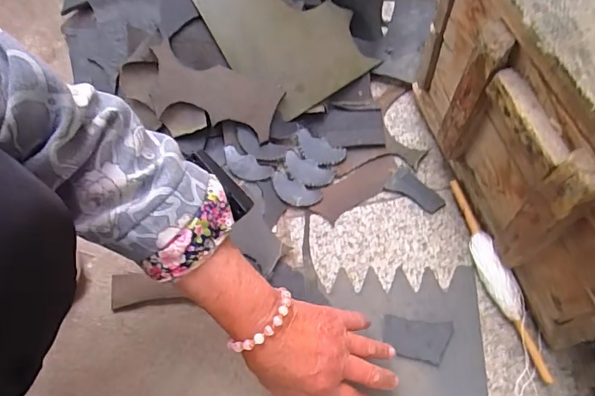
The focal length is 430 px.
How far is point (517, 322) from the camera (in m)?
0.46
